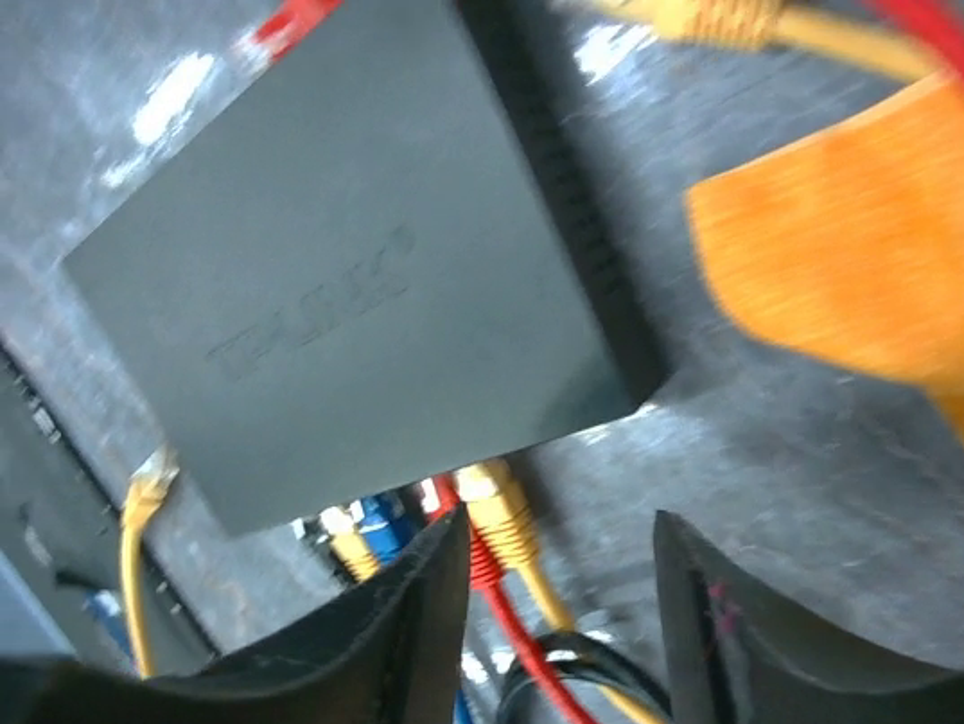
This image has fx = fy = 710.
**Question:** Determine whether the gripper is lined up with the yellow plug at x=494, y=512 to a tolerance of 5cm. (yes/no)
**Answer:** Yes

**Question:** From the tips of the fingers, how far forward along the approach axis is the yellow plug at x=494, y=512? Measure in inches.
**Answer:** Roughly 0.9in

